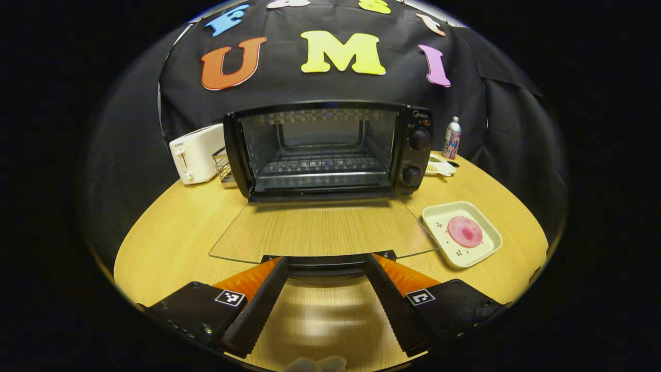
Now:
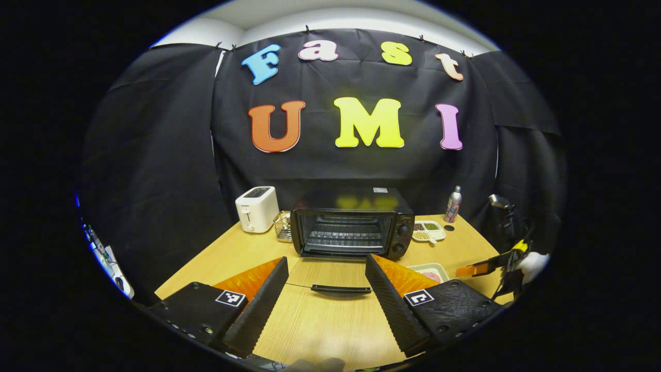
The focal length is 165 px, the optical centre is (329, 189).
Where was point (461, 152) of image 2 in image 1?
[450, 91]
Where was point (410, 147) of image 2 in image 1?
[393, 76]
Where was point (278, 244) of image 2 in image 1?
[223, 193]
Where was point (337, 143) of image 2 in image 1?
[304, 69]
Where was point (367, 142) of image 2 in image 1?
[341, 68]
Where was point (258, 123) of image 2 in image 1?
[210, 65]
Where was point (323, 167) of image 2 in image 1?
[285, 96]
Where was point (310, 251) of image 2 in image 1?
[265, 191]
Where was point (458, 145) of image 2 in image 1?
[446, 83]
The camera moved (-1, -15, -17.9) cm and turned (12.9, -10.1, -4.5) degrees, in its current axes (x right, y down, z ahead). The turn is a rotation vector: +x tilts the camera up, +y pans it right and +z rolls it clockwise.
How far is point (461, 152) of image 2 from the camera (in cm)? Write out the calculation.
Same point in image 1: (450, 91)
Lens distortion: too large to triangulate
Estimated depth ≈ 66.7 cm
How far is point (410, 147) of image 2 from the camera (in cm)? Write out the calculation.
Same point in image 1: (393, 76)
Lens distortion: too large to triangulate
Estimated depth ≈ 70.8 cm
